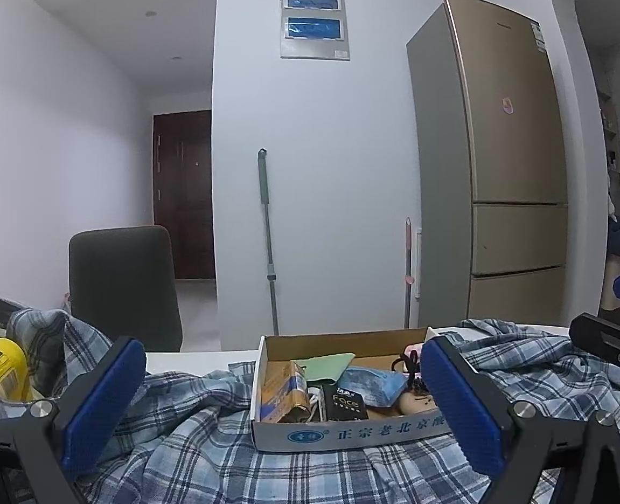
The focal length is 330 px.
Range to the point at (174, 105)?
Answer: 12.1ft
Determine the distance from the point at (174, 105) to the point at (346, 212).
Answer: 11.0ft
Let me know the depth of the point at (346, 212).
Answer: 4.8ft
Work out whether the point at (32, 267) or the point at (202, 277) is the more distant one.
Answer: the point at (202, 277)
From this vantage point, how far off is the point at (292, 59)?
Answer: 4.4ft
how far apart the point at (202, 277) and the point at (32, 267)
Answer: 8.3ft
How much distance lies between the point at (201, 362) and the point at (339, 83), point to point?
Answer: 4.5ft
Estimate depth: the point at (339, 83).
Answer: 4.6ft
